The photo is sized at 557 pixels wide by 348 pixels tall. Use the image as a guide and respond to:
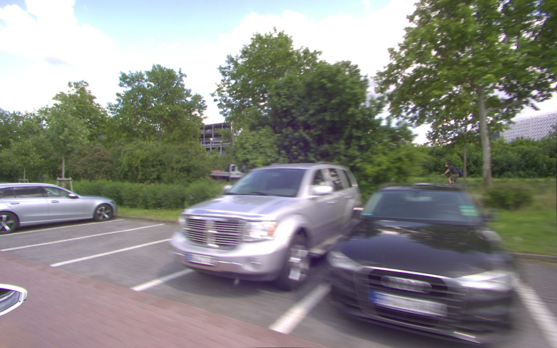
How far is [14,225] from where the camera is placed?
336 inches

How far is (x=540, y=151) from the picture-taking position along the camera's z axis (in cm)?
4012

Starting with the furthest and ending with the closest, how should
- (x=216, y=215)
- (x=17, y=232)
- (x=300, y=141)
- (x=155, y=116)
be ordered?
1. (x=155, y=116)
2. (x=300, y=141)
3. (x=17, y=232)
4. (x=216, y=215)

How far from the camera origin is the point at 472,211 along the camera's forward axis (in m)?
3.74

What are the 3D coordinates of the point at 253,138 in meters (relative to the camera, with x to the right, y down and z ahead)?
(-1.12, -1.71, 12.46)

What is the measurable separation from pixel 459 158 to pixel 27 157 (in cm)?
5108

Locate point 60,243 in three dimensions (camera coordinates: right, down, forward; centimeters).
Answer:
(-539, 153, 704)

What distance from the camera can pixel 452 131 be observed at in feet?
116

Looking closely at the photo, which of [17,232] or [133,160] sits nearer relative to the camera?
[17,232]

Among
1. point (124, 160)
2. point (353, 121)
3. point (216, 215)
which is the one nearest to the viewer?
point (216, 215)

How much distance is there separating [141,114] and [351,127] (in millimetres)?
24255

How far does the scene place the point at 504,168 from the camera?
1562 inches

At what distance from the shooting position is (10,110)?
44.6 metres

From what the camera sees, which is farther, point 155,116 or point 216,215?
point 155,116

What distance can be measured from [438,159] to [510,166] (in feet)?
29.9

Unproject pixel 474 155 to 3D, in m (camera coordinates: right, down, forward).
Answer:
(29.17, -3.40, 42.42)

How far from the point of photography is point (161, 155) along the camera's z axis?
62.4 feet

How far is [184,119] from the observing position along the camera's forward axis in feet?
100

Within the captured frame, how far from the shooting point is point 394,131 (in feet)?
40.2

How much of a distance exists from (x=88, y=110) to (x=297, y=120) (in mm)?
34359

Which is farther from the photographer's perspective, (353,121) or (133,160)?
(133,160)

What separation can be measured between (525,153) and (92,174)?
175ft

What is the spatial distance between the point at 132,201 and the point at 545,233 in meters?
15.2
